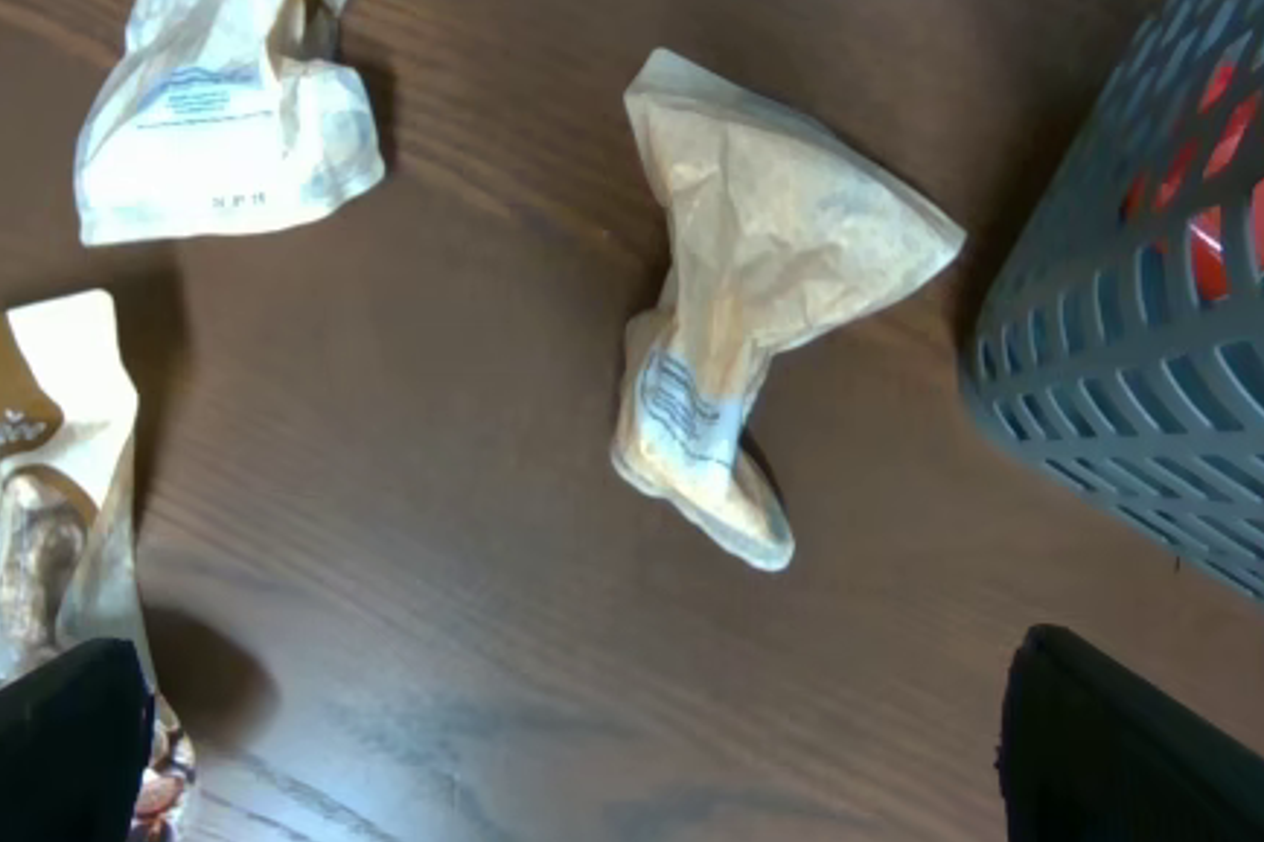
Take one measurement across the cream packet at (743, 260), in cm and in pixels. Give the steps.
Real size ~ 17.1 cm
Opposite edges: (626, 477), (818, 123)
Size in the image = sqrt((818 - 626)**2 + (477 - 123)**2) = 403 px
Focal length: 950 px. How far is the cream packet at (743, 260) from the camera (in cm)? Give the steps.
Depth = focal length * real size / size in the image = 950 * 17.1 / 403 = 40.3 cm
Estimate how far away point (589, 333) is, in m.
0.411
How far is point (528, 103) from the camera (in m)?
0.429
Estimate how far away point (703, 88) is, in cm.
42.2
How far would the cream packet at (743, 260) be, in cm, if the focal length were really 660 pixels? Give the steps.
Depth = focal length * real size / size in the image = 660 * 17.1 / 403 = 28.0 cm
